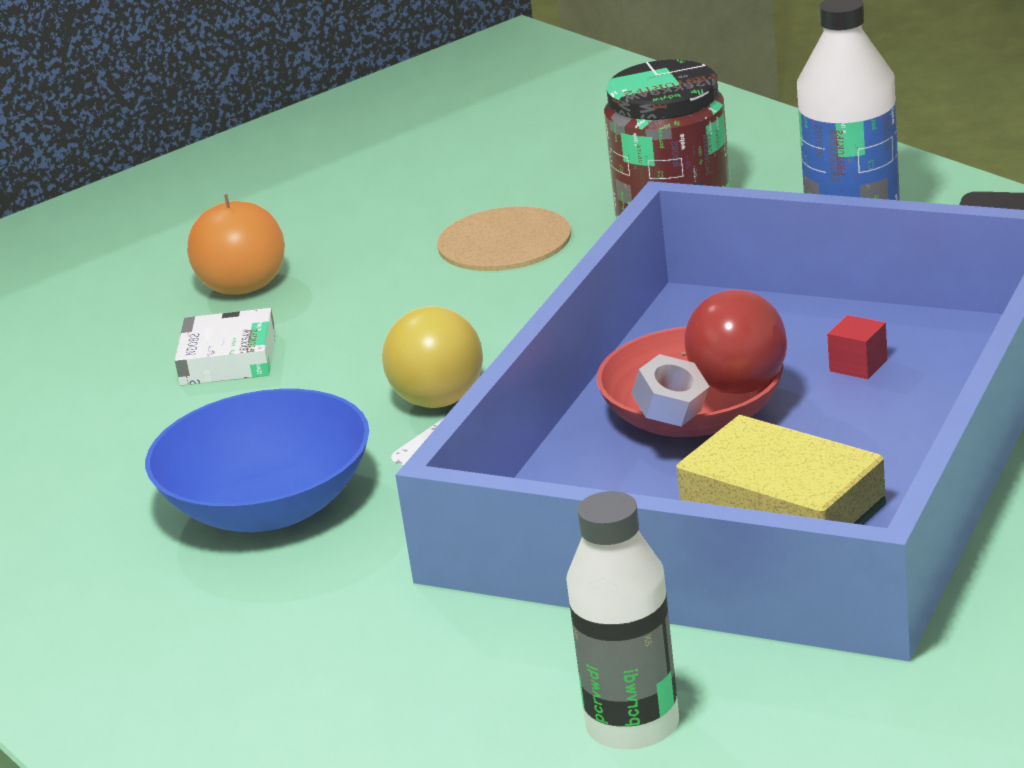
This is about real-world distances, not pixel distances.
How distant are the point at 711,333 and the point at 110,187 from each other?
0.690m

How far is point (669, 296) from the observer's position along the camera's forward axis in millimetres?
1678

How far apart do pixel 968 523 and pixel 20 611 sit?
56.2 cm

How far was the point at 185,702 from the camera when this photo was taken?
52.30 inches

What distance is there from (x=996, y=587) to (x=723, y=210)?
412 mm

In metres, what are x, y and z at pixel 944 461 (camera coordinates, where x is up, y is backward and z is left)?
(-0.043, -1.311, -0.237)

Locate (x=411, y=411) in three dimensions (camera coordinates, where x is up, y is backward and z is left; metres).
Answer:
(-0.018, -1.586, 0.067)

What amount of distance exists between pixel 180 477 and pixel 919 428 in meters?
0.464

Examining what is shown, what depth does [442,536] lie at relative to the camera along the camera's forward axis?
1377 mm

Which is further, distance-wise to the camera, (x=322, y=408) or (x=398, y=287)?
(x=398, y=287)

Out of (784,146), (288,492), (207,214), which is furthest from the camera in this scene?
(784,146)

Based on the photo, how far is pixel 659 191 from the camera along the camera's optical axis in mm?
1663

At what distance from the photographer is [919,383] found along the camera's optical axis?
1.531 m

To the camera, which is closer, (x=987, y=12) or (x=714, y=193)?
(x=714, y=193)

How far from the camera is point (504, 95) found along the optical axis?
204.8 cm

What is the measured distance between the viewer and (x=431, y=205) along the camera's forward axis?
1.868m

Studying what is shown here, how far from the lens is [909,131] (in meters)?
3.530

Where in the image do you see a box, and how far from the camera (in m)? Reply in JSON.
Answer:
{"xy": [225, 346], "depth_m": 1.653}
